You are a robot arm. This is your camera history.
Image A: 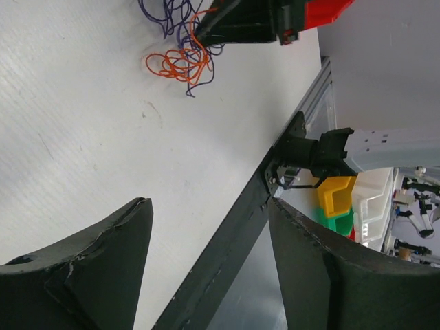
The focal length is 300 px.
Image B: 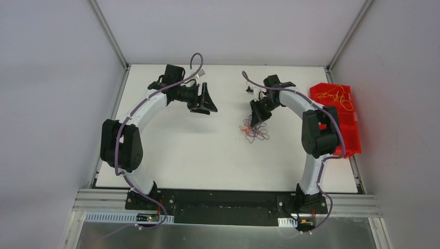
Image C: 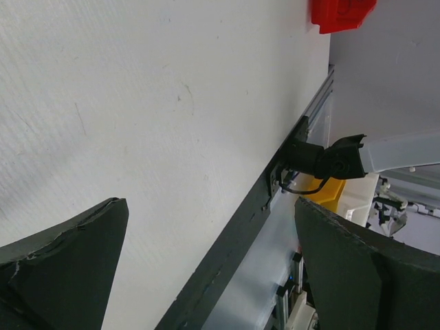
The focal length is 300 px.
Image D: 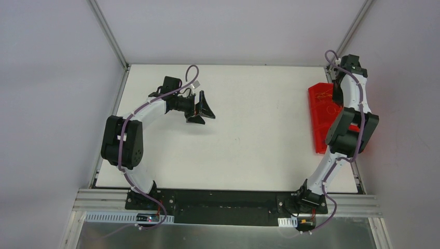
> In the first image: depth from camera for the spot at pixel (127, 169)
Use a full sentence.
The spot at pixel (127, 169) lies at roughly 12.5 inches from the camera.
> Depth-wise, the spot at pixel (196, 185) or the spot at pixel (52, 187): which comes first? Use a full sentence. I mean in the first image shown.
Between the spot at pixel (196, 185) and the spot at pixel (52, 187), the one that comes first in depth is the spot at pixel (52, 187).
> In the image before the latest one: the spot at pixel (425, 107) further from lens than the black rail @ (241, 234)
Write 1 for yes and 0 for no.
1
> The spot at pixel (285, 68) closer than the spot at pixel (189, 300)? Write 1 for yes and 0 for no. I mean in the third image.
0
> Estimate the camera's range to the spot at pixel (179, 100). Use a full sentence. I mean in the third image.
The distance from the camera to the spot at pixel (179, 100) is 11.5 inches.
